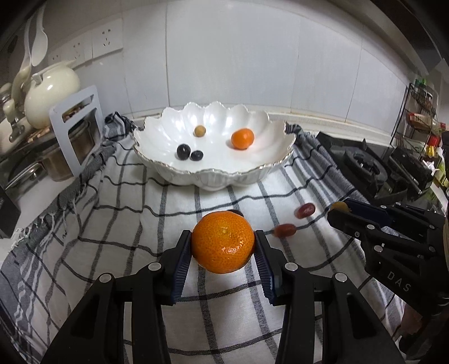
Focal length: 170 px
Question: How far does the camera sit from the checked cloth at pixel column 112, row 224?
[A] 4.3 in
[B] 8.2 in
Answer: B

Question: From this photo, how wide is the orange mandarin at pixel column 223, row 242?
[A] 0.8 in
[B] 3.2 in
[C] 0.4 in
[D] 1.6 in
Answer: D

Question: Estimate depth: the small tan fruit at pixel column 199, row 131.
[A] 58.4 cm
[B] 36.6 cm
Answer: B

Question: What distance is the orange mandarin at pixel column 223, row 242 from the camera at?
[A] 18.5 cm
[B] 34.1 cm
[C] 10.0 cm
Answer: C

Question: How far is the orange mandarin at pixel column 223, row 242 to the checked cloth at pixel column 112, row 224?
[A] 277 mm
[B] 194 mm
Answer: B

